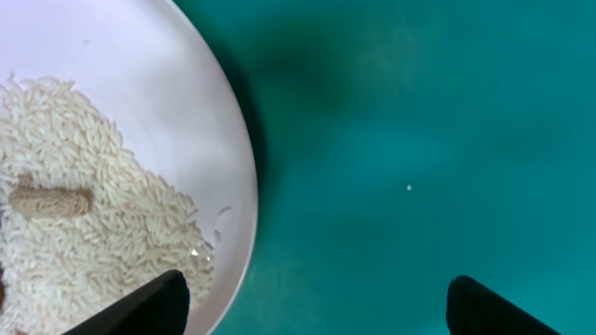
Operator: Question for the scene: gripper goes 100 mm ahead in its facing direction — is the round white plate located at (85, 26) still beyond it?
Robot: No.
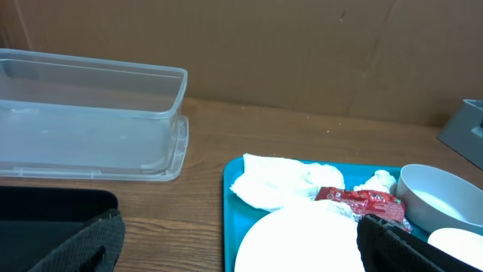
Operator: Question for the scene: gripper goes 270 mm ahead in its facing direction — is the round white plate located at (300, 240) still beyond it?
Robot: No.
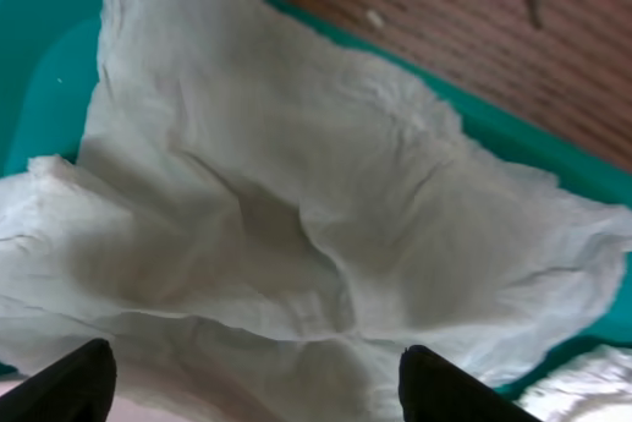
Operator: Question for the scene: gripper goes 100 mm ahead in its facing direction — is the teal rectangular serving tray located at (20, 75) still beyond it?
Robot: No.
